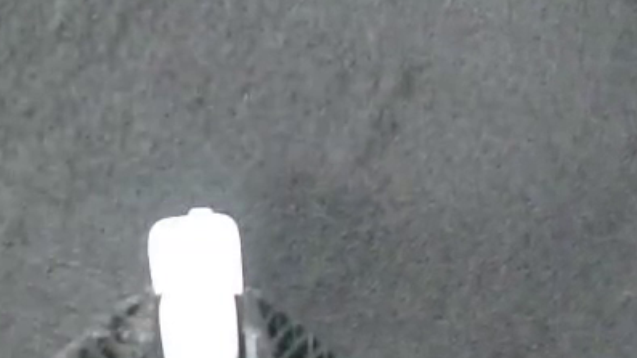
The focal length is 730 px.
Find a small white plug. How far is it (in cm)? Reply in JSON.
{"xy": [198, 278], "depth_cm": 12.6}
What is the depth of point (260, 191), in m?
0.152
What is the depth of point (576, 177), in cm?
15.8
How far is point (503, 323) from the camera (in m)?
0.163
